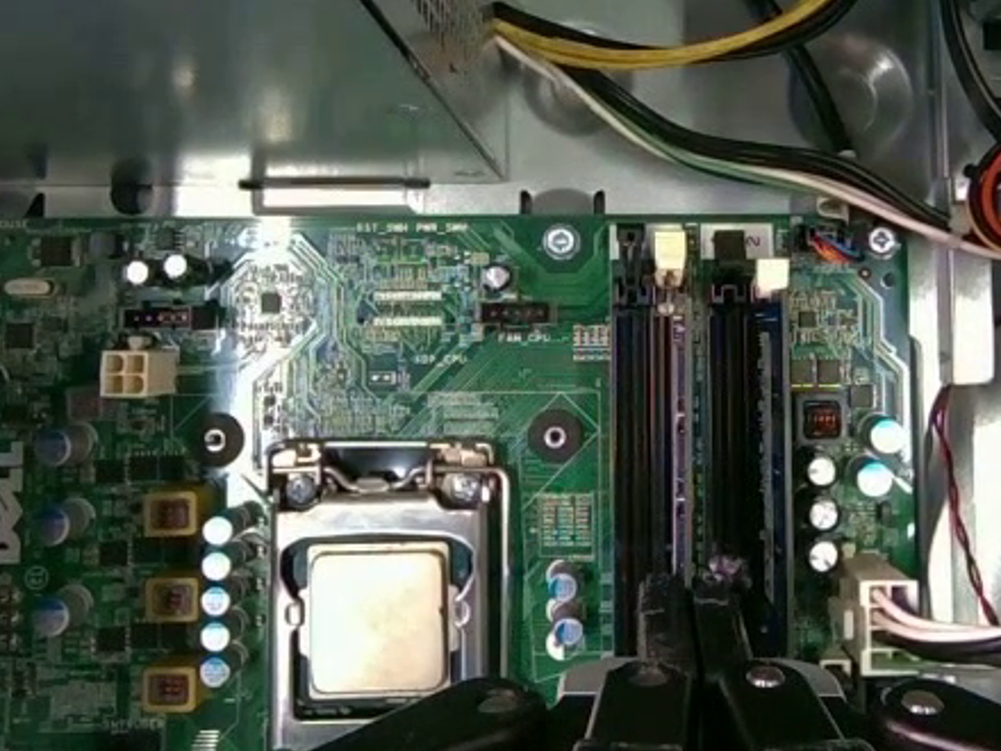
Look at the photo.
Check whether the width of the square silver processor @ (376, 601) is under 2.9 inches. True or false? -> true
